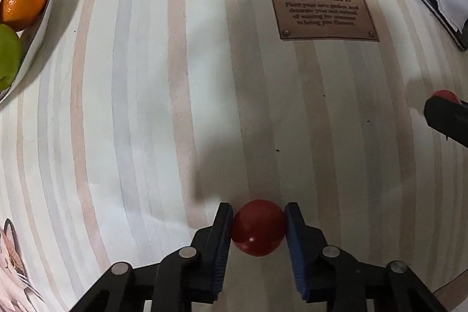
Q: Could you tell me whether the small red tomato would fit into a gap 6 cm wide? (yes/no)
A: Yes
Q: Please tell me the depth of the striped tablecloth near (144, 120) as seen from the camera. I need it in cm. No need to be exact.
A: 13 cm
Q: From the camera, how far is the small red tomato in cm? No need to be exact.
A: 11 cm
